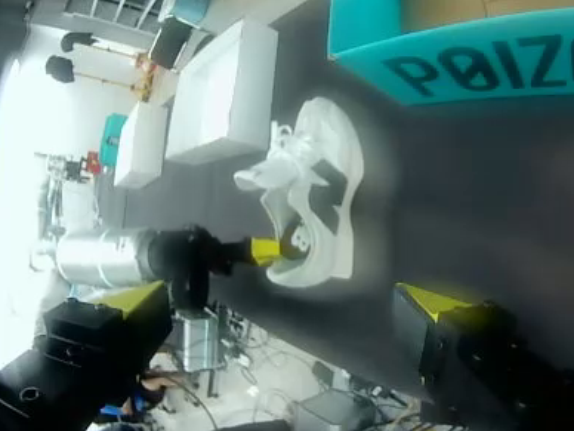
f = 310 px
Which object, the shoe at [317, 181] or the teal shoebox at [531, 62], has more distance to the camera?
shoe

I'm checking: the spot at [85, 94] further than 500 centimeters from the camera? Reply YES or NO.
NO.

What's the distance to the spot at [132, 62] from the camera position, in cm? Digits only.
399.1

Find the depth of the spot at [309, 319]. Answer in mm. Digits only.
516

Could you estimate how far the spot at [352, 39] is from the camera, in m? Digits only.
0.317

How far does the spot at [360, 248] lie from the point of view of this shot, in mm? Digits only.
448

